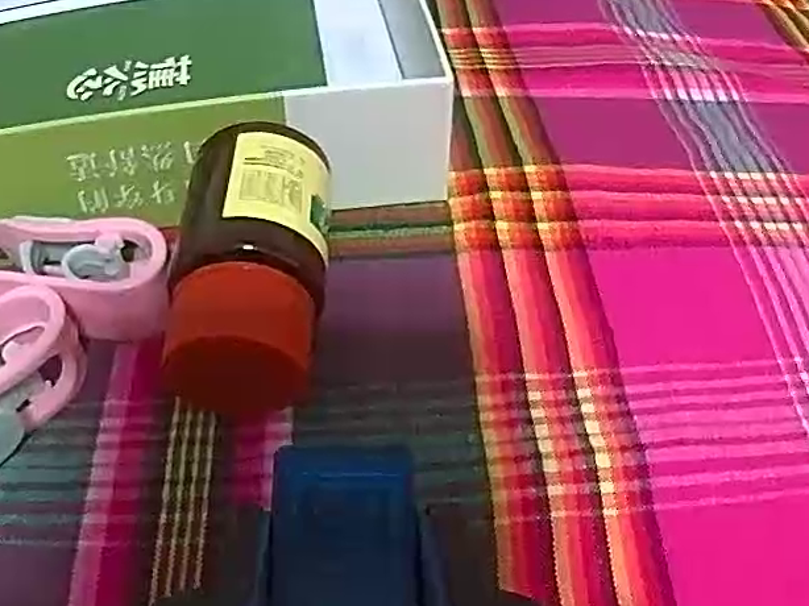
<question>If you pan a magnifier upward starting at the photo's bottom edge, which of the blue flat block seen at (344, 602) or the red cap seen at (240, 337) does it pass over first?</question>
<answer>the blue flat block</answer>
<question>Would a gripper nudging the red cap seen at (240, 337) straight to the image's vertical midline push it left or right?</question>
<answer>right</answer>
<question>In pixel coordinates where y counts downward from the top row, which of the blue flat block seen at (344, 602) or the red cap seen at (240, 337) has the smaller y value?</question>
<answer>the red cap</answer>
